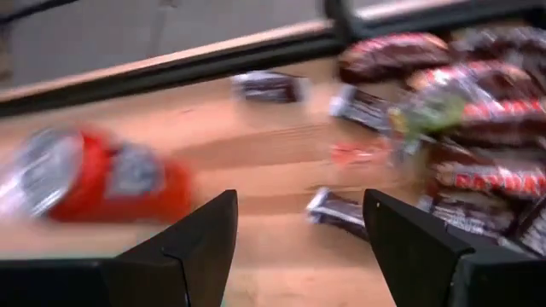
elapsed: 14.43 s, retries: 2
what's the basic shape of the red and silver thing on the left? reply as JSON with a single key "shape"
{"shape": "cylinder"}

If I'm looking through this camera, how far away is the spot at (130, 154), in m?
0.190 meters.

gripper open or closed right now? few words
Open, fingers apart

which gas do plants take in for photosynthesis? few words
Carbon dioxide

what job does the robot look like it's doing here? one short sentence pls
It seems to be picking up or sorting small packaged snacks on a table.

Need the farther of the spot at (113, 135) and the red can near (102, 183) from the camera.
The spot at (113, 135).

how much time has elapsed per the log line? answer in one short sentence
The elapsed time is 14.43 s.

